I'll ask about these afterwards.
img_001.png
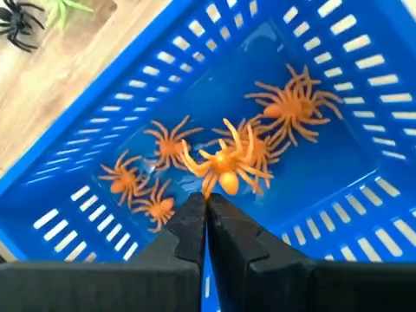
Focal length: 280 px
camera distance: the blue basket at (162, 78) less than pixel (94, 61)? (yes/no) yes
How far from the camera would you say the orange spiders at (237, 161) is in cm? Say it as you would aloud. thirteen centimetres
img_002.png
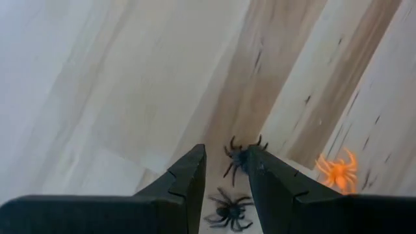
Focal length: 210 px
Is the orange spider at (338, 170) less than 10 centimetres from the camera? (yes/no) no
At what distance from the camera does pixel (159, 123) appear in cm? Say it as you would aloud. thirteen centimetres
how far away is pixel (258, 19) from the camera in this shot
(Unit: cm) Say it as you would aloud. thirteen centimetres
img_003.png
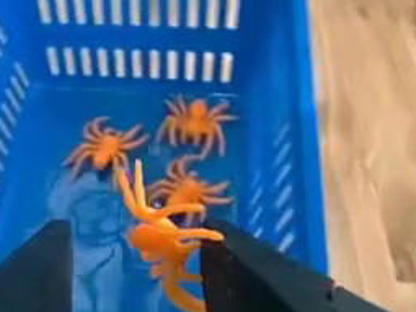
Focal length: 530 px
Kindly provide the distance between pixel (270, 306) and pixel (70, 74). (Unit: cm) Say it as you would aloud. sixteen centimetres
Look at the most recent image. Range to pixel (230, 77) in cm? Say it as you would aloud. twenty-two centimetres
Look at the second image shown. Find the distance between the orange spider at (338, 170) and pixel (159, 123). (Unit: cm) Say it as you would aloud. twelve centimetres
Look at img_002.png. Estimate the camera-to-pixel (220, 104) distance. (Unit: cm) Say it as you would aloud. thirteen centimetres
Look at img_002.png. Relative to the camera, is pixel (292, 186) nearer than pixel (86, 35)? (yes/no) yes
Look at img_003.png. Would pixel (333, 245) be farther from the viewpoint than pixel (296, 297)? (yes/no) yes
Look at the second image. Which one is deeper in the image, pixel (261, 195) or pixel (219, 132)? pixel (219, 132)
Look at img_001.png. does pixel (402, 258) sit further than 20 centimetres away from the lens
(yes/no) no
